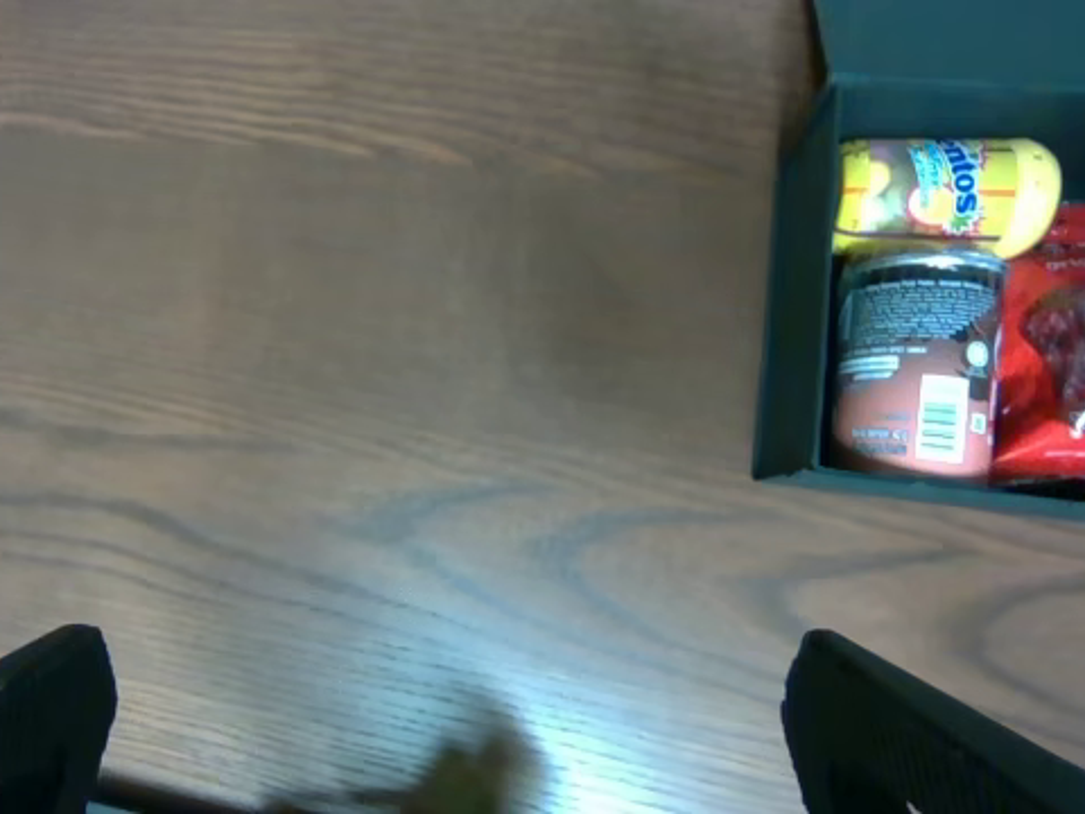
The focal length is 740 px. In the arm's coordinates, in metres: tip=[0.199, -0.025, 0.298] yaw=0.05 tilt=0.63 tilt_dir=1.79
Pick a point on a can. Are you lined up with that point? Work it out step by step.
Can: pixel (916, 376)
Spot straight below the gripper: (507, 563)
Gap right in the picture ≈ 0.182 m
Gap up in the picture ≈ 0.085 m
Picture right, in the arm's axes = (cos(yaw), sin(yaw)) = (cos(0.05), sin(0.05)) = (0.999, 0.050)
Picture up, in the arm's axes = (-sin(yaw), cos(yaw)) = (-0.050, 0.999)
Move = gap right × picture right + gap up × picture up = 0.182 × (0.999, 0.050) + 0.085 × (-0.050, 0.999) = (0.178, 0.094) m
New position = tip + move = (0.199, -0.025) + (0.178, 0.094) = (0.377, 0.069) m
Distance to move = √(0.178² + 0.094²) = 0.201 m
Lined up (within 0.02 m)? 0.201 ≥ 0.02, so no
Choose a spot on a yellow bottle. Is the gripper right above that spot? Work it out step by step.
Yellow bottle: pixel (945, 191)
Spot straight below the gripper: (507, 563)
Gap right in the picture ≈ 0.208 m
Gap up in the picture ≈ 0.175 m
Picture right, in the arm's axes = (cos(yaw), sin(yaw)) = (cos(0.05), sin(0.05)) = (0.999, 0.050)
Picture up, in the arm's axes = (-sin(yaw), cos(yaw)) = (-0.050, 0.999)
Move = gap right × picture right + gap up × picture up = 0.208 × (0.999, 0.050) + 0.175 × (-0.050, 0.999) = (0.199, 0.185) m
New position = tip + move = (0.199, -0.025) + (0.199, 0.185) = (0.398, 0.160) m
Distance to move = √(0.199² + 0.185²) = 0.272 m
Lined up (within 0.02 m)? 0.272 ≥ 0.02, so no
